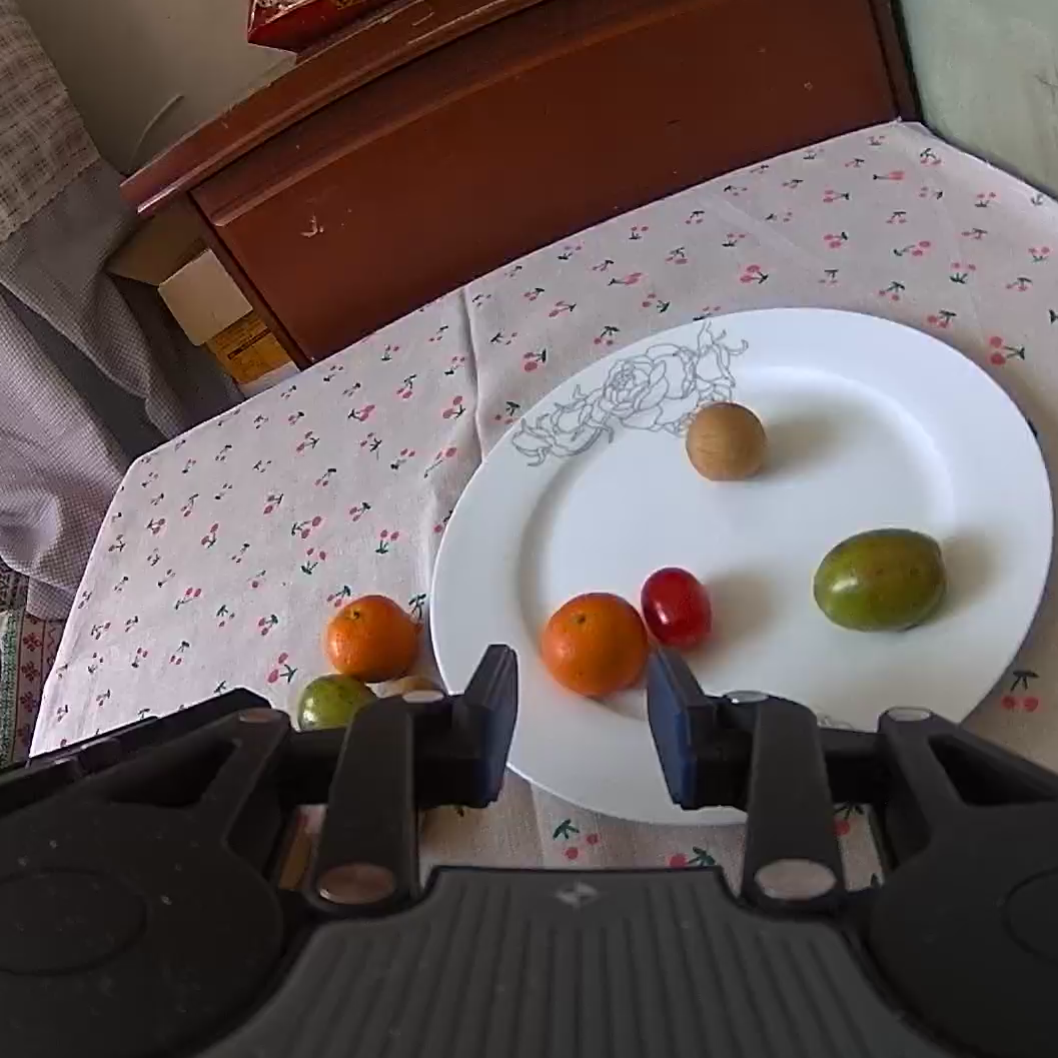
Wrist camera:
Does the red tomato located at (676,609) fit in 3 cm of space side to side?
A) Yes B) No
A

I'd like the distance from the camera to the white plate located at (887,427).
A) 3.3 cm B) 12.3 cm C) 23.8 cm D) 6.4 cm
C

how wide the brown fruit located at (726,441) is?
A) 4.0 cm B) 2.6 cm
B

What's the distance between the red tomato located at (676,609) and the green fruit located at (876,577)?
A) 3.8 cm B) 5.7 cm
B

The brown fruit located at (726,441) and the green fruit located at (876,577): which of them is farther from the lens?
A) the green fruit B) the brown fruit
B

